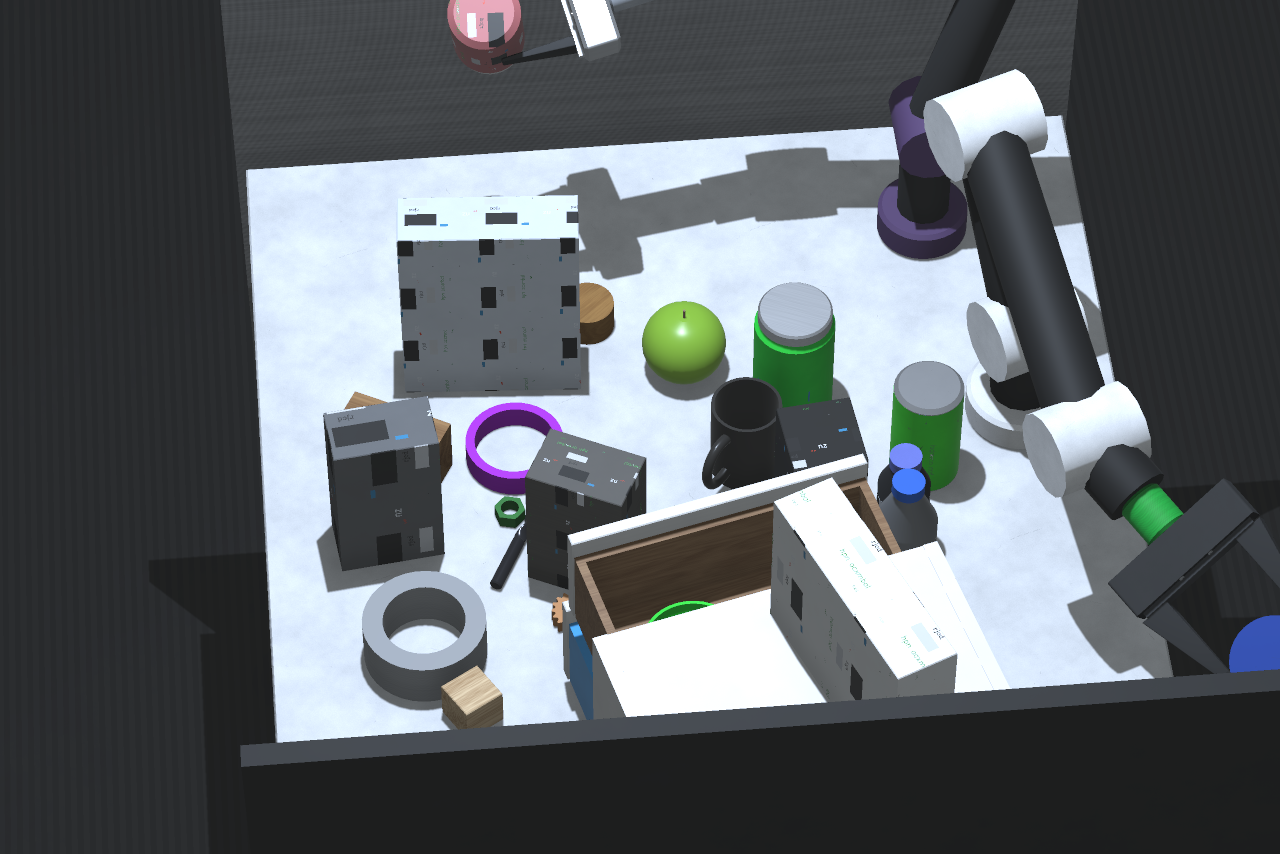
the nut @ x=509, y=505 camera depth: 4.57 m
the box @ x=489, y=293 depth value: 4.55 m
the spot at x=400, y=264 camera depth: 4.52 m
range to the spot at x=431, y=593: 4.46 m
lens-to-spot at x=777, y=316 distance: 4.55 m
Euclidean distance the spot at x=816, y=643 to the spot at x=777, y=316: 0.54 m
